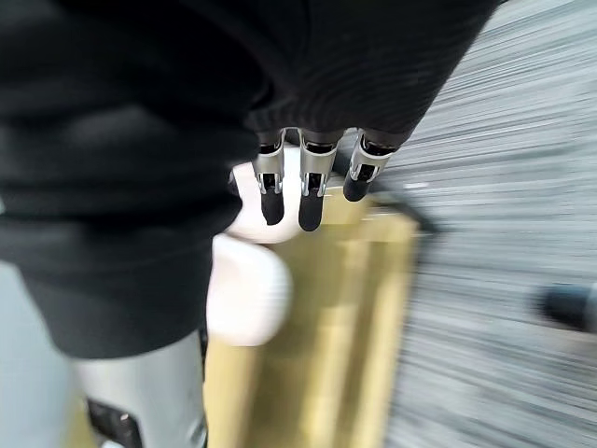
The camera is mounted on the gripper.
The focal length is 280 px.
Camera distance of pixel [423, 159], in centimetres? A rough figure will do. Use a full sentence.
The camera sees pixel [423, 159] at a depth of 61 centimetres.
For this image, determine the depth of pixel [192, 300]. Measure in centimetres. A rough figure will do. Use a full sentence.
The distance from the camera to pixel [192, 300] is 6 centimetres.
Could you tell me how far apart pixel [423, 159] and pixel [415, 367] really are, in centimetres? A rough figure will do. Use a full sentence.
The actual distance between pixel [423, 159] and pixel [415, 367] is close to 43 centimetres.
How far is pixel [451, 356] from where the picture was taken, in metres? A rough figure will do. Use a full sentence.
From the viewpoint of this photo, pixel [451, 356] is 0.51 metres away.
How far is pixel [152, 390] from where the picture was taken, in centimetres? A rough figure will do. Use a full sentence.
The z-distance from the camera to pixel [152, 390] is 5 centimetres.
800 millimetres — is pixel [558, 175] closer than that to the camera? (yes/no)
Yes
